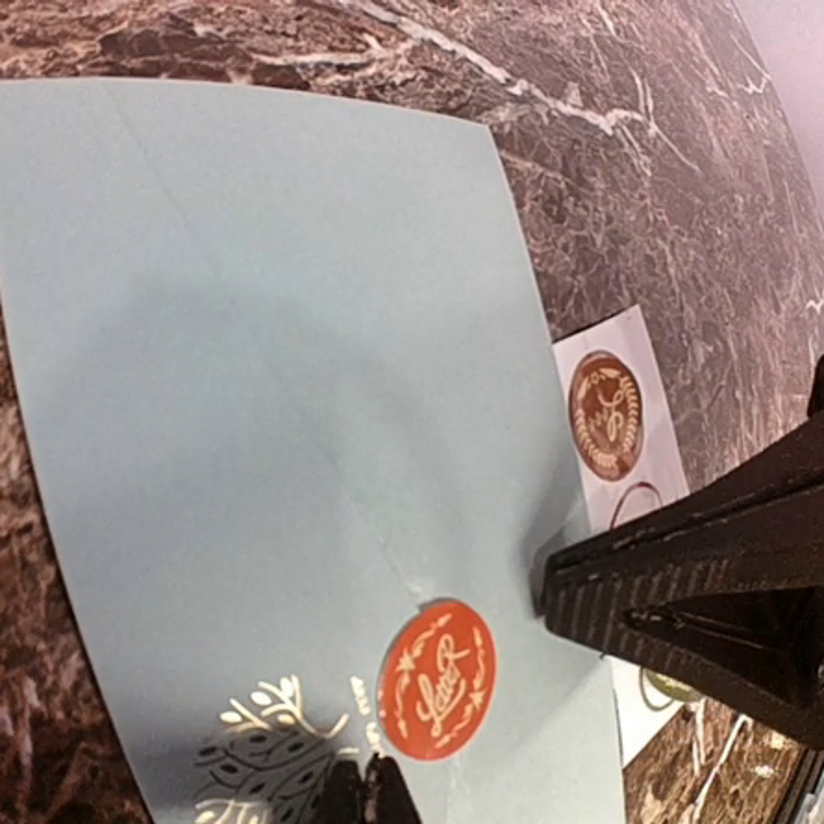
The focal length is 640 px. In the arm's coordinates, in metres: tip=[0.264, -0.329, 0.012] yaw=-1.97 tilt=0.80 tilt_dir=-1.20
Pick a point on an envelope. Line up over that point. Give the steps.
Envelope: at (306, 467)
Going straight down, the gripper lands at: (347, 773)
Gap right in the picture ≈ -0.007 m
Gap up in the picture ≈ 0.051 m
Picture right, in the arm's axes = (cos(yaw), sin(yaw)) = (cos(-1.97), sin(-1.97)) = (-0.389, -0.921)
Picture up, in the arm's axes = (-sin(yaw), cos(yaw)) = (0.921, -0.389)
Move = gap right × picture right + gap up × picture up = -0.007 × (-0.389, -0.921) + 0.051 × (0.921, -0.389) = (0.050, -0.013) m
Goal = tip + move = (0.264, -0.329) + (0.050, -0.013) = (0.314, -0.342) m
Length of the move = √(0.050² + (-0.013)²) = 0.052 m
Lined up already (within 0.02 m)? 0.052 ≥ 0.02, so no
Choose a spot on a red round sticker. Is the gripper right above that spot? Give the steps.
Red round sticker: at (437, 671)
Going straight down, the gripper lands at: (347, 773)
Gap right in the picture ≈ 0.019 m
Gap up in the picture ≈ 0.016 m
Picture right, in the arm's axes = (cos(yaw), sin(yaw)) = (cos(-1.97), sin(-1.97)) = (-0.389, -0.921)
Picture up, in the arm's axes = (-sin(yaw), cos(yaw)) = (0.921, -0.389)
Move = gap right × picture right + gap up × picture up = 0.019 × (-0.389, -0.921) + 0.016 × (0.921, -0.389) = (0.007, -0.024) m
Goal = tip + move = (0.264, -0.329) + (0.007, -0.024) = (0.271, -0.353) m
Length of the move = √(0.007² + (-0.024)²) = 0.025 m
Lined up (within 0.02 m)? 0.025 ≥ 0.02, so no
